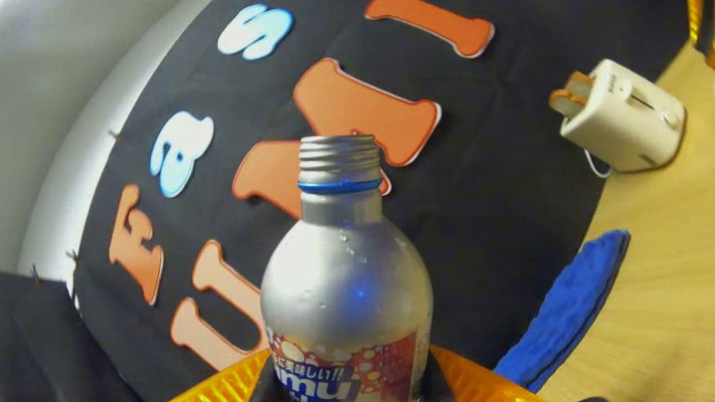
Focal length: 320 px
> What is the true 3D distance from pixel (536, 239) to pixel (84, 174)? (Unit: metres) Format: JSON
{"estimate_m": 1.520}
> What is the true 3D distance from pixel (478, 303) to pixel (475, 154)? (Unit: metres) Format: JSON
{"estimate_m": 0.281}
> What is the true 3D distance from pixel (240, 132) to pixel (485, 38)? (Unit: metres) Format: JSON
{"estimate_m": 0.558}
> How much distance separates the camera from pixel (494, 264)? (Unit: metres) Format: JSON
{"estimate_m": 0.478}
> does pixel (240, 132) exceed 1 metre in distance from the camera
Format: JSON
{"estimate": false}
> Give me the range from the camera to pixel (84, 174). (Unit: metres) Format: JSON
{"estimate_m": 0.951}
